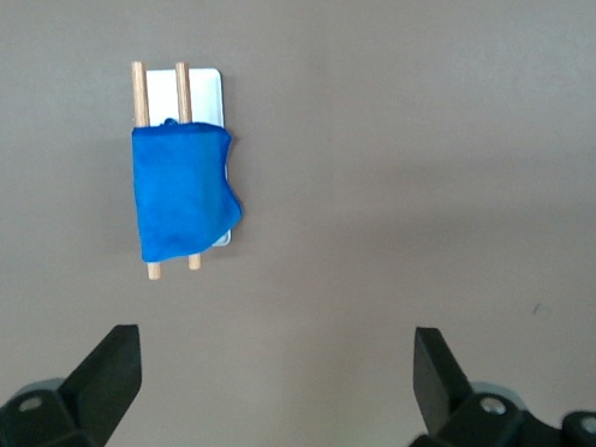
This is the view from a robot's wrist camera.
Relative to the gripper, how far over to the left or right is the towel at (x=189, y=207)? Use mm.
left: 125
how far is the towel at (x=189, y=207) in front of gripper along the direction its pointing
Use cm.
37.1
